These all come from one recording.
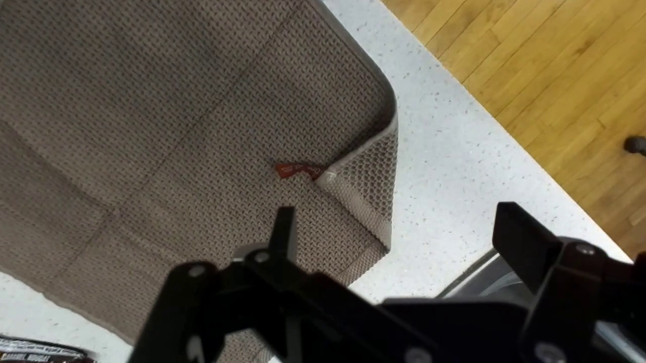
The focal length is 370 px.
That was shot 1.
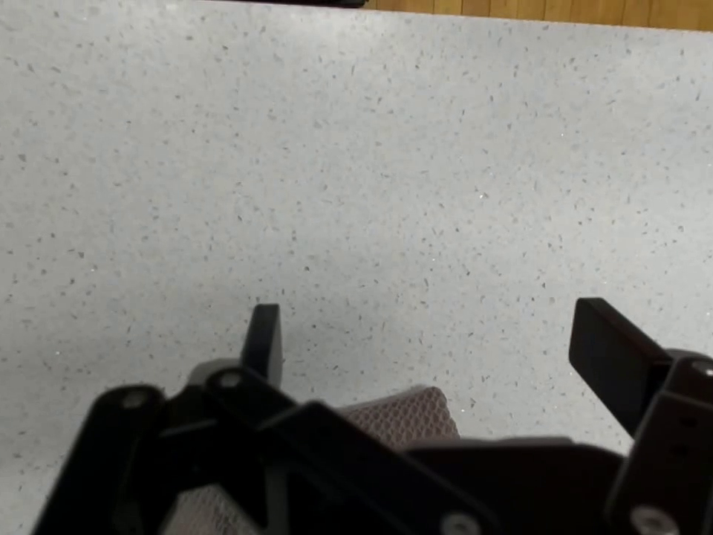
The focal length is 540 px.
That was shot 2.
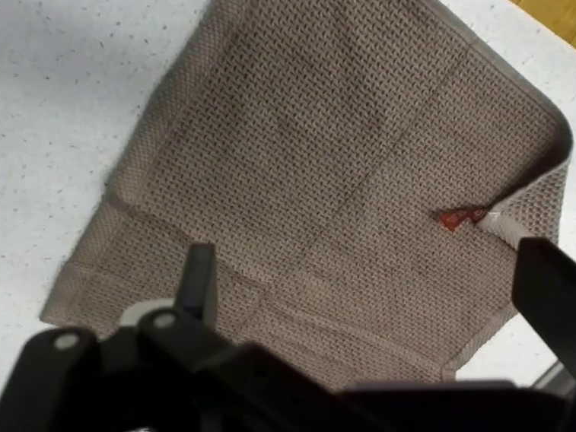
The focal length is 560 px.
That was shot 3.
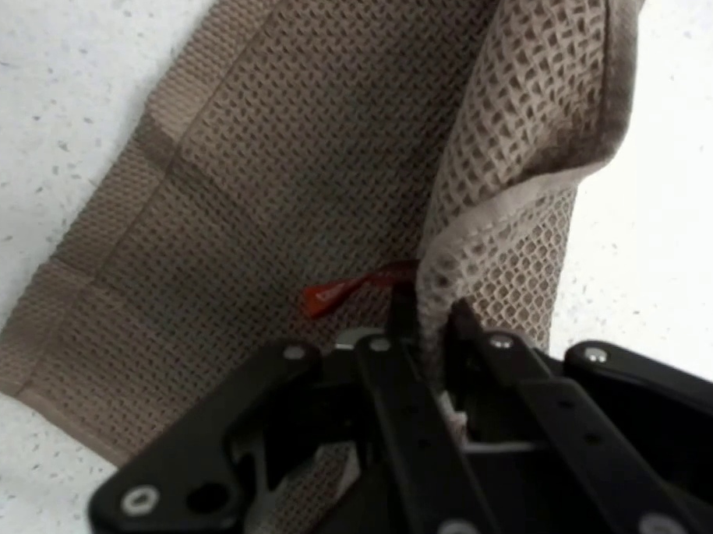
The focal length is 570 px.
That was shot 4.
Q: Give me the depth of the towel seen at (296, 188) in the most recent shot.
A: Approximately 22.1 centimeters
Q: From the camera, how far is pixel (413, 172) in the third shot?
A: Approximately 40.0 centimeters
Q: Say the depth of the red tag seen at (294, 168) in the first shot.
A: Approximately 29.5 centimeters
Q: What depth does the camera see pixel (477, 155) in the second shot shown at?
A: Approximately 28.4 centimeters
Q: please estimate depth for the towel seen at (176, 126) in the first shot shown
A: Approximately 27.8 centimeters
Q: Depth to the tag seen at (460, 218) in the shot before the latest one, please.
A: Approximately 41.6 centimeters
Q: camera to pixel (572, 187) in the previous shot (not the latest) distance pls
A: Approximately 43.4 centimeters
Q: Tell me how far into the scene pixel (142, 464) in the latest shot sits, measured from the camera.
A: Approximately 8.9 centimeters
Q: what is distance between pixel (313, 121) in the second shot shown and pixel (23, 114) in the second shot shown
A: Approximately 13.4 centimeters
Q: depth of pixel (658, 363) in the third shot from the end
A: Approximately 12.6 centimeters
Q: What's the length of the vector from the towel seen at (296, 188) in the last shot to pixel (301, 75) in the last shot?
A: Approximately 4.3 centimeters
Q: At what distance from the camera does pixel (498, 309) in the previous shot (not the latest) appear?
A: Approximately 48.8 centimeters
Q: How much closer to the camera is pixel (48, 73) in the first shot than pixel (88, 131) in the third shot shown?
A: 9.0 centimeters
